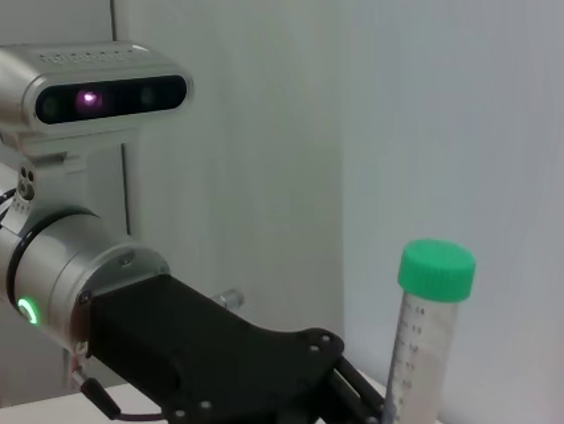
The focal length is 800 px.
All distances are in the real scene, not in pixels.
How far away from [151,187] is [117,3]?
1.701 ft

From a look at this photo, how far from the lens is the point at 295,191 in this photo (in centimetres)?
134.3

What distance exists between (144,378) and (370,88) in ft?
1.848

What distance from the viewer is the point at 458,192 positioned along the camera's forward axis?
27.60 inches

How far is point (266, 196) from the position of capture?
144.5 cm

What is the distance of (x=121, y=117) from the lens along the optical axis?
31.1 centimetres

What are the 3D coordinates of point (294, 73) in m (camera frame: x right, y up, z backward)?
(0.021, 0.227, -1.304)

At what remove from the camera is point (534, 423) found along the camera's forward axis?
0.648 meters

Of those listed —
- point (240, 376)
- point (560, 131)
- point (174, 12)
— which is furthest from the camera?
point (174, 12)

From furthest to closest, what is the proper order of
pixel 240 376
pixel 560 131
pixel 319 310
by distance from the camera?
pixel 319 310 → pixel 560 131 → pixel 240 376

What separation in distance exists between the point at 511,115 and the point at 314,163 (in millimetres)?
656

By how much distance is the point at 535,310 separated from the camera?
0.633 meters

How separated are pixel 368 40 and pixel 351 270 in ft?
0.821

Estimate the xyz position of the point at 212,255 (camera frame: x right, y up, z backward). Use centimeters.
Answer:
(-14.9, -9.2, -171.4)

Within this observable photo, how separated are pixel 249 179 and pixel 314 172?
0.813 ft

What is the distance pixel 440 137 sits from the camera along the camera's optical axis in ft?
2.349

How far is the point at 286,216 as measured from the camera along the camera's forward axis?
1384 millimetres

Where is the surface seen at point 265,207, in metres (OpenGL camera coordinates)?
(-0.030, 0.008, -1.456)

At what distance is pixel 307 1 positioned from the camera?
4.063 feet

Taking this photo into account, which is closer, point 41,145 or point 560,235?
point 41,145

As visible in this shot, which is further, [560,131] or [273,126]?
[273,126]

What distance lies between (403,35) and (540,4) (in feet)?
0.569

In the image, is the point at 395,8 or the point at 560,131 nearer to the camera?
the point at 560,131
